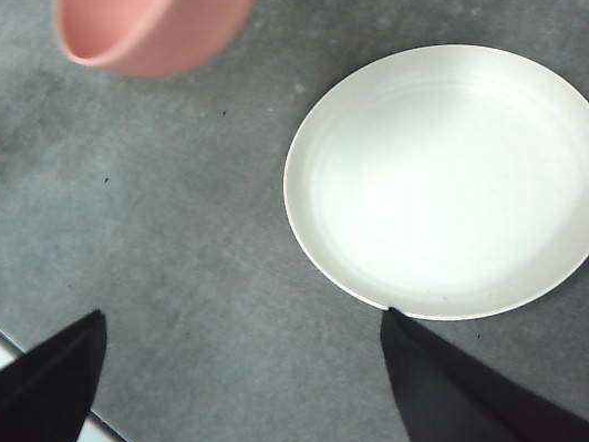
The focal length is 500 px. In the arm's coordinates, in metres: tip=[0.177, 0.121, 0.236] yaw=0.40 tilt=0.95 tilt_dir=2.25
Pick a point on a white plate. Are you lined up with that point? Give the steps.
White plate: pixel (437, 171)
Spot straight below the gripper: (373, 426)
Error right in the picture ~ 0.065 m
Error up in the picture ~ 0.159 m
Picture right, in the arm's axes = (cos(yaw), sin(yaw)) = (cos(0.40), sin(0.40)) = (0.921, 0.389)
Picture up, in the arm's axes = (-sin(yaw), cos(yaw)) = (-0.389, 0.921)
Move = error right * picture right + error up * picture up = 0.065 * (0.921, 0.389) + 0.159 * (-0.389, 0.921) = (-0.002, 0.172) m
New position = tip + move = (0.177, 0.121) + (-0.002, 0.172) = (0.175, 0.293) m
Length of the move = sqrt((-0.002)**2 + 0.172**2) = 0.172 m
Lined up (within 0.02 m)? 0.172 >= 0.02, so no
